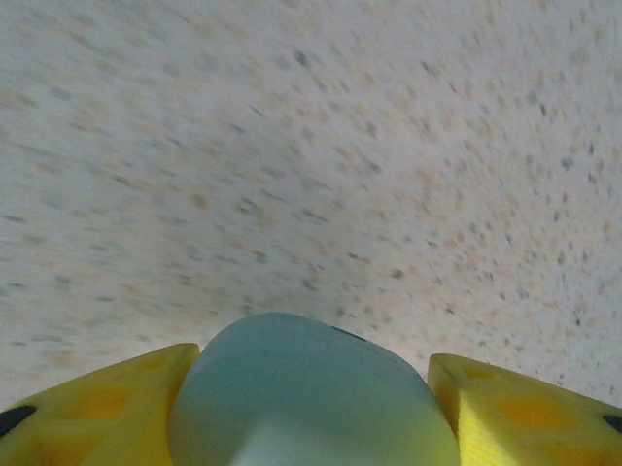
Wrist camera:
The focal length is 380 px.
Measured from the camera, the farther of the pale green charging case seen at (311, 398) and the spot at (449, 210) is the spot at (449, 210).
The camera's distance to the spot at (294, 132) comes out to 0.114 m.
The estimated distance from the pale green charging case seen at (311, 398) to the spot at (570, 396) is 0.045 m.
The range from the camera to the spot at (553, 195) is 0.131 m.
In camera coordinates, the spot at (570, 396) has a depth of 0.065 m.
